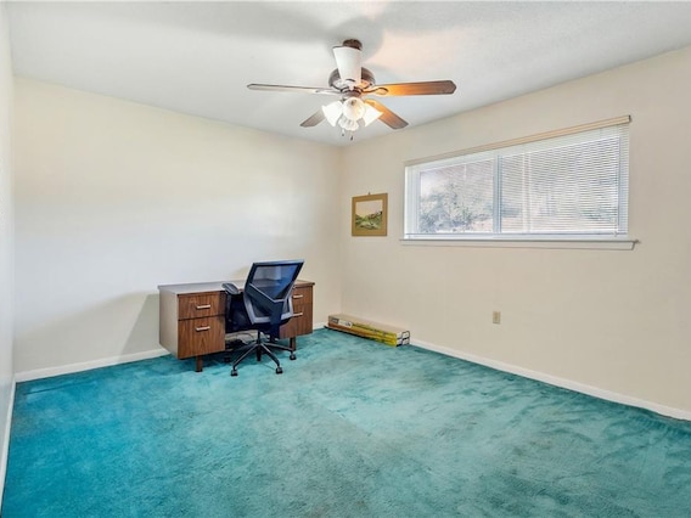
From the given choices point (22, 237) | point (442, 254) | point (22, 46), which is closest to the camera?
point (22, 46)

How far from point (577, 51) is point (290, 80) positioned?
6.51 ft

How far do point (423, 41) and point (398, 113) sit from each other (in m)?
1.34

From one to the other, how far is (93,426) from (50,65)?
250 cm

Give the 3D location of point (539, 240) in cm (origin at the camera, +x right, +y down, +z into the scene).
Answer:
(158, -15, 316)

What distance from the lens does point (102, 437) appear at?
2275 mm

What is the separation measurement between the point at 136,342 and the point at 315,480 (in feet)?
8.44

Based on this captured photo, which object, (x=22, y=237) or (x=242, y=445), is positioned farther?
(x=22, y=237)

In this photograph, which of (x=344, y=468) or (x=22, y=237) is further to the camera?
(x=22, y=237)

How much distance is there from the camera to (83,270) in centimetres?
340

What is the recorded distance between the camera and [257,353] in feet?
12.2

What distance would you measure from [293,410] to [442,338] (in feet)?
6.15

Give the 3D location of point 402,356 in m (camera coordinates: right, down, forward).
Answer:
(0.55, 0.95, 3.79)

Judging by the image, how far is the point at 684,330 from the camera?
2.44m

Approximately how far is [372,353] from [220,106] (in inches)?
108

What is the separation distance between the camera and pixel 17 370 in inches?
123

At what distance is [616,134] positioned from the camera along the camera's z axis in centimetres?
276

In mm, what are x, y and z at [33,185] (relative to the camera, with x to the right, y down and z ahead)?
(-2447, -578, 3160)

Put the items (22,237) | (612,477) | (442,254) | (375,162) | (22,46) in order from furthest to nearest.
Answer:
(375,162), (442,254), (22,237), (22,46), (612,477)

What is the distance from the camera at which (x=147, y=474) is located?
6.28 ft

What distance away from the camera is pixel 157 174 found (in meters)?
3.76

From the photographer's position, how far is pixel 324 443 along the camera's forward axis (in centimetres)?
220
